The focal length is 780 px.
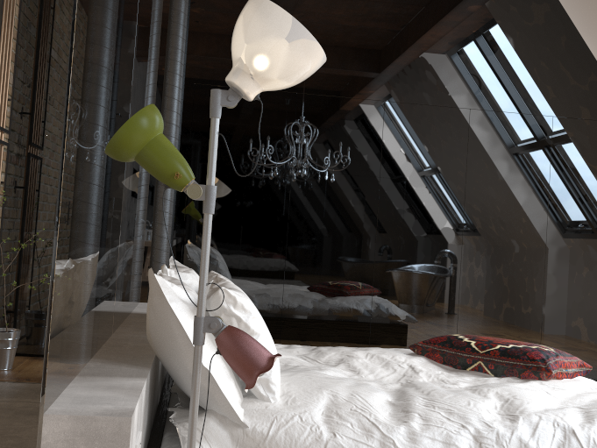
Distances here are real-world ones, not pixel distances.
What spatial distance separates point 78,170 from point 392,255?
3.91 m

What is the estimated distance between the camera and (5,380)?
457 cm

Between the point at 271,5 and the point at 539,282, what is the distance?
14.7 feet

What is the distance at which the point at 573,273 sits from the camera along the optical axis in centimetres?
594

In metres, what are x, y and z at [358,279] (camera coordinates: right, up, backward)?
(0.44, -0.41, -5.73)

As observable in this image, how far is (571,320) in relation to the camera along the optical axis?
593 cm

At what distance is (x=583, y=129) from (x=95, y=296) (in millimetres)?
4508

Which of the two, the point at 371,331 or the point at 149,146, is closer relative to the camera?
the point at 149,146

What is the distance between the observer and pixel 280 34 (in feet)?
6.40

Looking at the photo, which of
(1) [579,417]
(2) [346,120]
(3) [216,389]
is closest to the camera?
(3) [216,389]

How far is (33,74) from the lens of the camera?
17.9 feet

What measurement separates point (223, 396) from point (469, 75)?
4.09m

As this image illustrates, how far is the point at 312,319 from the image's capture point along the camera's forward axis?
18.7 ft

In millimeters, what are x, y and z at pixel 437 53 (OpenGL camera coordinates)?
(1052, 1290, -5822)

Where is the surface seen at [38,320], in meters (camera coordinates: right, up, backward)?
(-1.82, -0.67, -5.46)

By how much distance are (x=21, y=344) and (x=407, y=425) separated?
3.68 meters

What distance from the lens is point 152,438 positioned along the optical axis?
281cm

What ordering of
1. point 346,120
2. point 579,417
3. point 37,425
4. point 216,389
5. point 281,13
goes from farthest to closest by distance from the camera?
point 346,120 → point 37,425 → point 579,417 → point 216,389 → point 281,13

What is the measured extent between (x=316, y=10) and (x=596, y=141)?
238 cm

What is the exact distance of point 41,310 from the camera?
17.9 feet

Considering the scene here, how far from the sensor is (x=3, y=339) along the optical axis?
15.8 ft

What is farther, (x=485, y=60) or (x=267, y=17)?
(x=485, y=60)

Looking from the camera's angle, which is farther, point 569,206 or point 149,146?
point 569,206
